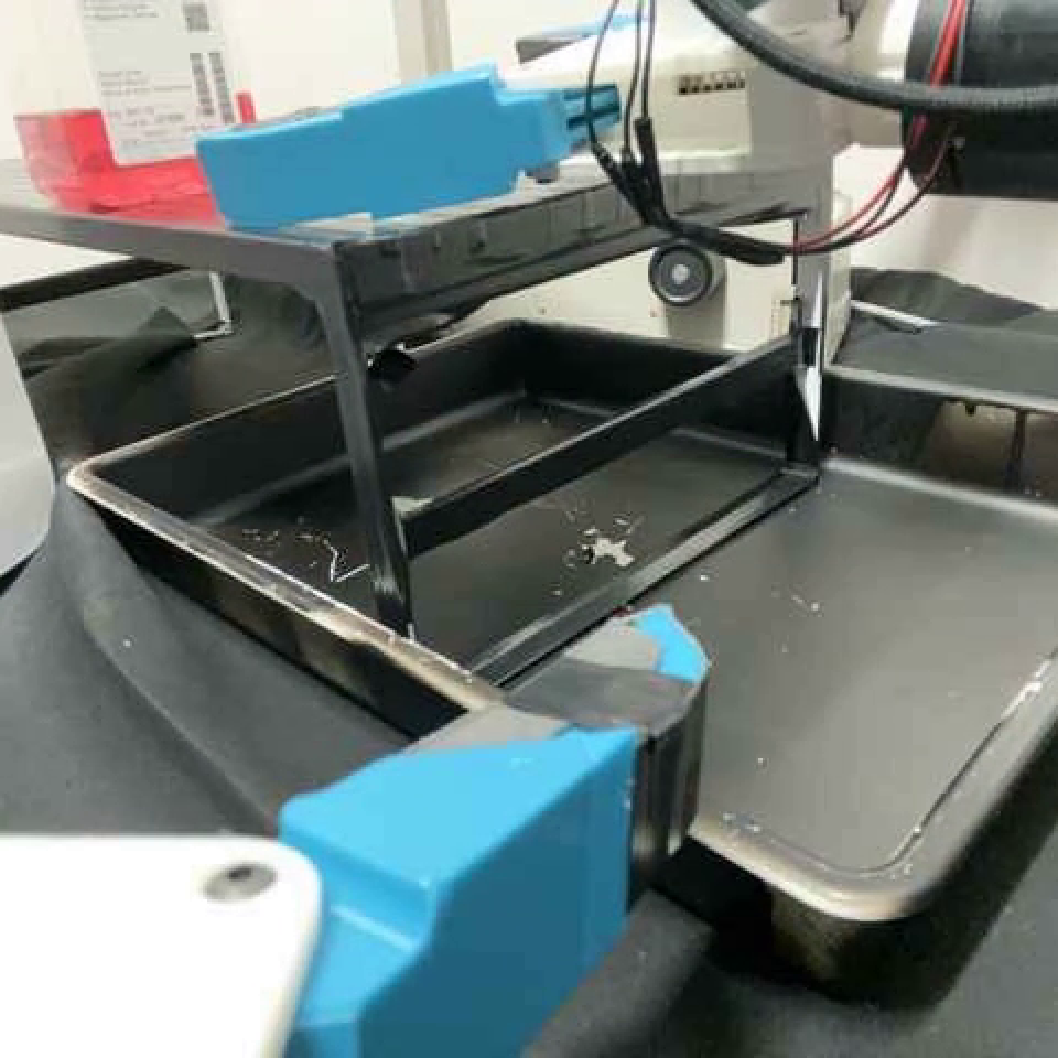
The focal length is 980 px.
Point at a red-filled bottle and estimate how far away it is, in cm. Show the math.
Position in the image: (124, 82)
Endpoints: (16, 105), (252, 105)
Span in pixels = 252 − 16 = 236 px
Real span ≈ 8.9 cm
Depth = focal length × real span / span in pixels = 980 × 8.9 / 236 = 37.0 cm
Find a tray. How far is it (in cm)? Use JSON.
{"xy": [907, 622], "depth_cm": 36.1}
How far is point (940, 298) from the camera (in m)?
0.684
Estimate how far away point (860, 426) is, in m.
0.464
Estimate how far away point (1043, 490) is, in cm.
42.2
